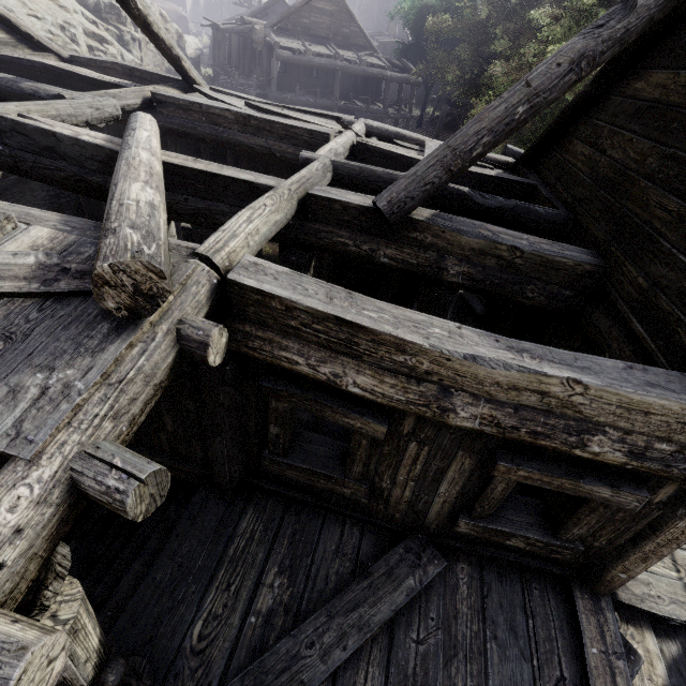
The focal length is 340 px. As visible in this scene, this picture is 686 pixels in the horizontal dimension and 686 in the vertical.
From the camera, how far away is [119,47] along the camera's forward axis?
19.8m

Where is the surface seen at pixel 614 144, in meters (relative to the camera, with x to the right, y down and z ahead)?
(4.07, -2.98, 5.14)

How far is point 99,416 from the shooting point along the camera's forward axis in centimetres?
202

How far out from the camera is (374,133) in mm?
9352

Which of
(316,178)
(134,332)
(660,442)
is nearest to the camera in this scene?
(134,332)

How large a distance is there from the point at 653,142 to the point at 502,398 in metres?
4.15

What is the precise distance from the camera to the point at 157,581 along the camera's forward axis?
3.73m

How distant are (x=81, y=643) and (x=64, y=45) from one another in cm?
2455

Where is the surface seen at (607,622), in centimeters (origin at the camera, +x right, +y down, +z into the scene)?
(310, 328, 403)

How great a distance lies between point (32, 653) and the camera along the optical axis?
139cm

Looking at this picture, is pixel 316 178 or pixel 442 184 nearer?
pixel 442 184

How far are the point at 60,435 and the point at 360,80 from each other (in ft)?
120

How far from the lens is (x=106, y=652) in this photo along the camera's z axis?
271 cm

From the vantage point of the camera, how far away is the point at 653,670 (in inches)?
157

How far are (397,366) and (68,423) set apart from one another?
2.26 meters

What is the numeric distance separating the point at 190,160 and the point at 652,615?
8.66 m

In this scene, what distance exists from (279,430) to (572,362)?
290cm

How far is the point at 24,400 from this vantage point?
1.94 metres

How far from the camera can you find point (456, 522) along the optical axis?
3.95 m

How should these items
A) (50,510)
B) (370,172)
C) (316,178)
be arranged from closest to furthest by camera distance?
(50,510) < (316,178) < (370,172)

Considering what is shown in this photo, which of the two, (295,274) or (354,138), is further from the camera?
(354,138)

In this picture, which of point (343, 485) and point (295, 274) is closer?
point (295, 274)

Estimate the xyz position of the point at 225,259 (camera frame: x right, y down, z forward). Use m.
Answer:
(-1.03, -0.73, 3.01)
